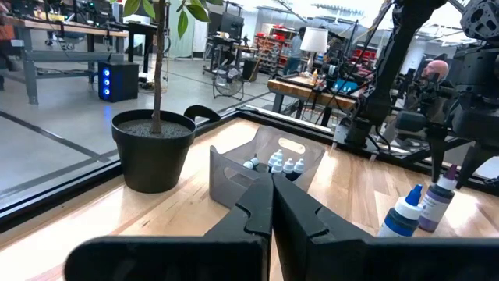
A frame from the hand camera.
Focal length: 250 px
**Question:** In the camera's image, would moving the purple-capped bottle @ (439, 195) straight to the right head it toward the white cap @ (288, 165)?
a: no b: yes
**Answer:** a

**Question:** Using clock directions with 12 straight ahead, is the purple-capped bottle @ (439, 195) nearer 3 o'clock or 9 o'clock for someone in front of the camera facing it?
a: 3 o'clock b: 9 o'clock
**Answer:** b

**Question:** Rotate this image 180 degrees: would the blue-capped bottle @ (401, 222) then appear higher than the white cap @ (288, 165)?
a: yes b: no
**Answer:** a

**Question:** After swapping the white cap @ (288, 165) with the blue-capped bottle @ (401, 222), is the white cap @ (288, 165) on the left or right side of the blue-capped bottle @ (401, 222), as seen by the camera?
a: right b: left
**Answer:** a

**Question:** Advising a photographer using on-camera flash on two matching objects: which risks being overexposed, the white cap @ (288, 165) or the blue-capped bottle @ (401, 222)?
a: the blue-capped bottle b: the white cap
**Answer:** a

